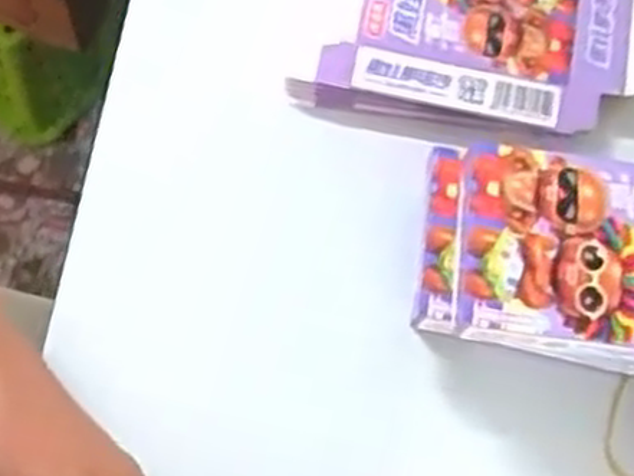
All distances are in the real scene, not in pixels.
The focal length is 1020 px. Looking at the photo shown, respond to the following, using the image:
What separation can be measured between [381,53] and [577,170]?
101 millimetres

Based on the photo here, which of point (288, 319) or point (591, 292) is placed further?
point (288, 319)

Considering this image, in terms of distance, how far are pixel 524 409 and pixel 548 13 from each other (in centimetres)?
16.3

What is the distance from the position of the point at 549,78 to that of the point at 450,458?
0.158 meters

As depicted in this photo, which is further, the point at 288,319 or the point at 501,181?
the point at 288,319

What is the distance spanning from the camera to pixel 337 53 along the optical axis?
1.356 ft

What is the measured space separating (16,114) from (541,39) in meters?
0.758

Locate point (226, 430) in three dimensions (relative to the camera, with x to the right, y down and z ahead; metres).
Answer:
(-0.037, 0.078, 0.418)

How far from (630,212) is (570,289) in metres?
0.035

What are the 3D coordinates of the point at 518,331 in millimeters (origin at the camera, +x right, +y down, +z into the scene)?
(66, 30, 342)

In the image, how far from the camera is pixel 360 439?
41.1cm

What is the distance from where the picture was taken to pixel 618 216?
35.3 cm

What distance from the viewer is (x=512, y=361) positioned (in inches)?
15.88

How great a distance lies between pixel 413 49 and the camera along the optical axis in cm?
41.9

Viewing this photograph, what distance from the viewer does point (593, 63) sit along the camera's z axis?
0.425 metres

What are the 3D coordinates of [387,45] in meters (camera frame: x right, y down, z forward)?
(0.029, -0.079, 0.418)

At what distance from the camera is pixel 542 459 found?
0.399 meters

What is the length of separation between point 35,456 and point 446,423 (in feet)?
0.529

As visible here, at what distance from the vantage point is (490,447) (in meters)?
0.401

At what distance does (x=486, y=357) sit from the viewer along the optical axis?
403mm

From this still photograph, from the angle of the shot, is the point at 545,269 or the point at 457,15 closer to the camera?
the point at 545,269
